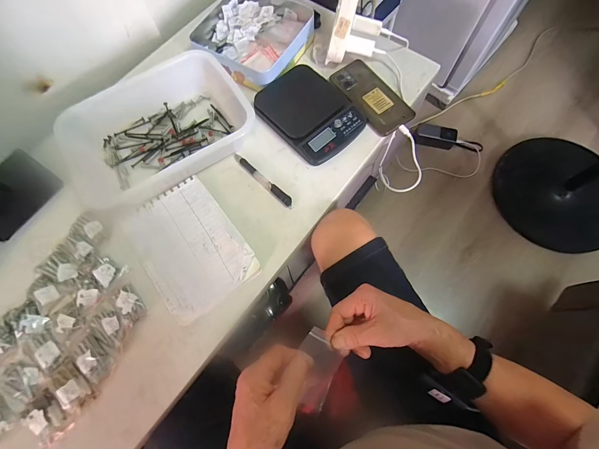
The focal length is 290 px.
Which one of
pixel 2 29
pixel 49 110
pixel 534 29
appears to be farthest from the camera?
pixel 534 29

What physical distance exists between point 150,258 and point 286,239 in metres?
0.212

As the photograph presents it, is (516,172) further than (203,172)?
Yes

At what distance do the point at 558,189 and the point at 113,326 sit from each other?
1.175 metres

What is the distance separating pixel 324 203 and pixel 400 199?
51.4 centimetres

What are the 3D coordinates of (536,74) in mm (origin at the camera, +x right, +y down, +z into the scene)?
(812, -514, 1009)

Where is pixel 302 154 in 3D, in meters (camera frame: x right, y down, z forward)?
(0.005, -0.121, 0.512)

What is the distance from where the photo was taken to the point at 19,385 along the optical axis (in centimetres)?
39.1

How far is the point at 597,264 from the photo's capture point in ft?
2.639

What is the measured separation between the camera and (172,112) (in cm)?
54.9

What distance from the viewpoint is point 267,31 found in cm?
59.0

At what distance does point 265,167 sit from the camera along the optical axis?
1.668 ft

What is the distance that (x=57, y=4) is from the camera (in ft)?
1.620

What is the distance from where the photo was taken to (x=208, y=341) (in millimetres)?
417

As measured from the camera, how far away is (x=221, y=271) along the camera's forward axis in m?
0.443

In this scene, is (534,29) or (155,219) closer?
(155,219)

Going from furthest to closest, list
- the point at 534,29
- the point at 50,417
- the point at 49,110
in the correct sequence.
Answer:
the point at 534,29 → the point at 49,110 → the point at 50,417

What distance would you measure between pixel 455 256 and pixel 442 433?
0.631 meters

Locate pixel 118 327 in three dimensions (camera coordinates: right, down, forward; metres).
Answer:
(-0.256, 0.146, 0.416)

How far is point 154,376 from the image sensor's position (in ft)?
1.324

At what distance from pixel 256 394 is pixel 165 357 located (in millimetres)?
185

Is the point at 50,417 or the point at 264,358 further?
the point at 50,417

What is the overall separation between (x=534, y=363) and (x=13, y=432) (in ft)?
2.932
